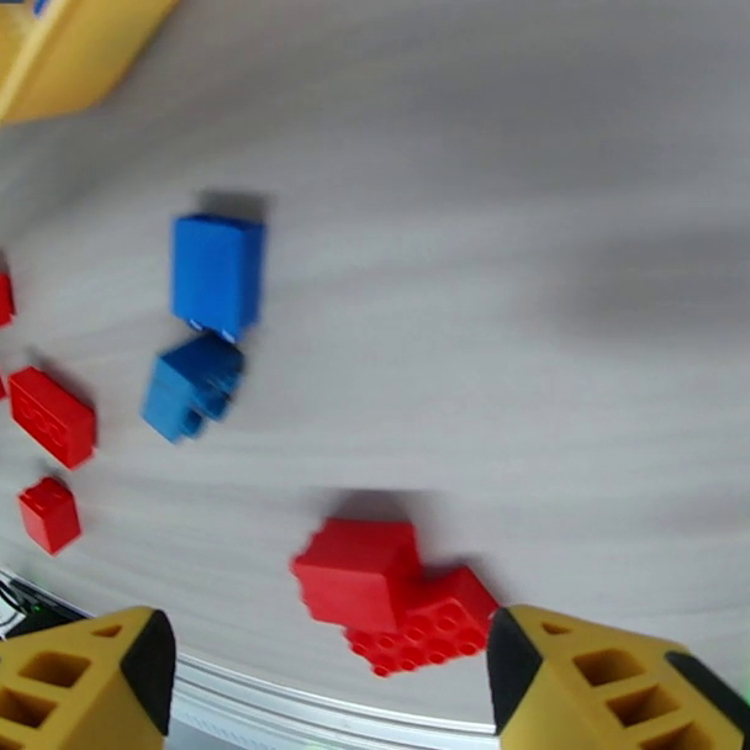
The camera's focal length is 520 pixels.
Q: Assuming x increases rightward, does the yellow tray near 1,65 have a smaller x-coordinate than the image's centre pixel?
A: yes
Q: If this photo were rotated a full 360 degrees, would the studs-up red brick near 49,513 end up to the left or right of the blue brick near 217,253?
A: left
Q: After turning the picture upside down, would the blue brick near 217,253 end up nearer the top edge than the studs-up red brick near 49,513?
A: no
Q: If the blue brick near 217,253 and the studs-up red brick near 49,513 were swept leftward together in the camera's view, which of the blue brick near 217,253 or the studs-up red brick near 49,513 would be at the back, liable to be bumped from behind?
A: the blue brick
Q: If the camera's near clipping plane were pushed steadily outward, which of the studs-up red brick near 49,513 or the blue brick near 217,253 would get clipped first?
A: the blue brick
